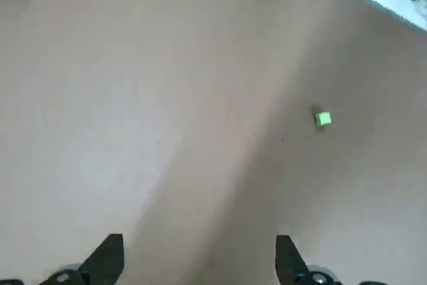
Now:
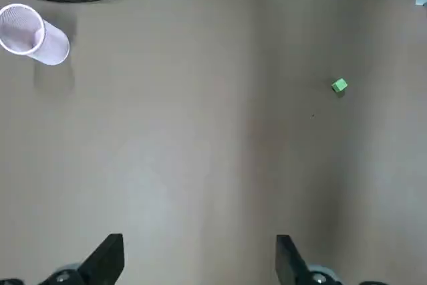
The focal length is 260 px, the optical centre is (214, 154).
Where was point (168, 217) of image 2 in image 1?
[88, 192]
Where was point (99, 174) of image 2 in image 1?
[26, 120]
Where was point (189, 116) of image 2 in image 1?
[147, 90]
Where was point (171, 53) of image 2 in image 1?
[150, 14]
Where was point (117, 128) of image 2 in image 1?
[63, 76]
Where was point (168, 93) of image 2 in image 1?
[132, 58]
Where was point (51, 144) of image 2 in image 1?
out of view
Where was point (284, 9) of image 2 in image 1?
[291, 9]
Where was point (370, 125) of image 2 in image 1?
[339, 170]
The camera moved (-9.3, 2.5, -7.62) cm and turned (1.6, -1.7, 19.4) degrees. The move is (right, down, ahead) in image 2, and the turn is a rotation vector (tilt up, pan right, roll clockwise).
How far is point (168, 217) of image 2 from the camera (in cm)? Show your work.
Match in image 1: (88, 192)
Lens distortion: small
Corrected for the turn = (88, 192) rotated by (-1.6, 1.7, -19.4) degrees = (117, 237)
Disparity in x = 117 − 168 = -51 px
Pixels from centre = 117 − 214 = -97 px
Depth = (focal length × move right − pixels from centre × move ahead) / disparity = (260 × (-9.3) − (-97) × (-7.62)) / (-51) = (-2418 − 739.14) / (-51) = -3157.14 / (-51) = 61.9 cm
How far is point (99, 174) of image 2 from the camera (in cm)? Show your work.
Match in image 1: (26, 120)
Lens distortion: small
Corrected for the turn = (26, 120) rotated by (-1.6, 1.7, -19.4) degrees = (38, 190)
Disparity in x = 38 − 99 = -61 px
Pixels from centre = 38 − 214 = -176 px
Depth = (focal length × move right − pixels from centre × move ahead) / disparity = (260 × (-9.3) − (-176) × (-7.62)) / (-61) = (-2418 − 1341.12) / (-61) = -3759.12 / (-61) = 61.6 cm
